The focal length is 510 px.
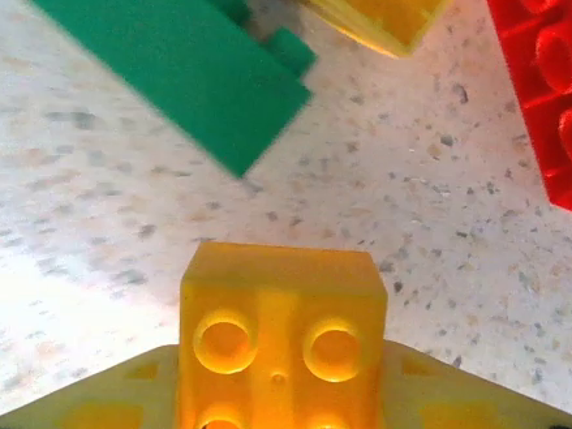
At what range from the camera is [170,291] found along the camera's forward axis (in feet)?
0.40

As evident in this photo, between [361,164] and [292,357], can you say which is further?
[361,164]

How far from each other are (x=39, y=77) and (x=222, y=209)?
0.05 meters

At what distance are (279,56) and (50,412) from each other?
0.06 metres

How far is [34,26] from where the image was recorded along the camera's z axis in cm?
10.8

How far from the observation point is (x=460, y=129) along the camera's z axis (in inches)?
4.46

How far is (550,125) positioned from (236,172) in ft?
0.23

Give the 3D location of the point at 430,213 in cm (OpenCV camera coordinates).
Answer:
(3.3, 0.0, 11.7)

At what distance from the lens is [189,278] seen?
0.08 m

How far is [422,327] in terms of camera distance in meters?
0.12

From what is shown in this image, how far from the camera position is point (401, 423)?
66mm

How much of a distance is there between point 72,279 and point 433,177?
88mm

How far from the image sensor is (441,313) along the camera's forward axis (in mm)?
123

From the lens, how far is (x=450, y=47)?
4.31 inches

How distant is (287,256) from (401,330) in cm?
4.4

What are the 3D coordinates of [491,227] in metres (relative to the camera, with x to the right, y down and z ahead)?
(0.047, 0.003, 0.118)

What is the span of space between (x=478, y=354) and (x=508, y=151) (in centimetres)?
4.9

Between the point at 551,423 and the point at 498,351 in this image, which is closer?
the point at 551,423

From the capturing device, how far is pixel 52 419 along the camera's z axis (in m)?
0.07

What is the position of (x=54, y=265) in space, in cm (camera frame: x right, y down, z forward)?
(-5.5, 1.2, 12.0)

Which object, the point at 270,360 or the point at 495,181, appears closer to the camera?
the point at 270,360
